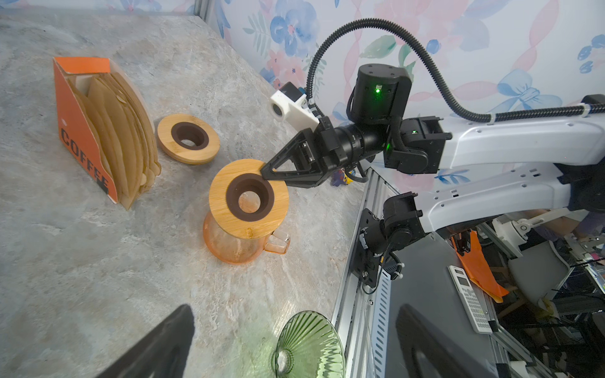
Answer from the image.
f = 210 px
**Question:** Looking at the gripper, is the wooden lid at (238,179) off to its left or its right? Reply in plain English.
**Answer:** Going by the photo, left.

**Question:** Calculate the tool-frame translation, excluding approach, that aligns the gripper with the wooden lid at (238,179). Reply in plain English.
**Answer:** Move the gripper 0.074 metres to the left and 0.021 metres down.

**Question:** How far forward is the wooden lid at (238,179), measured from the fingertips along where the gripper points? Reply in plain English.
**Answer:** Approx. 0.195 metres.

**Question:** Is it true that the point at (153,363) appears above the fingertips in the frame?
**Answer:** No.

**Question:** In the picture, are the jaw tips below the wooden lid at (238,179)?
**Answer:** Yes.

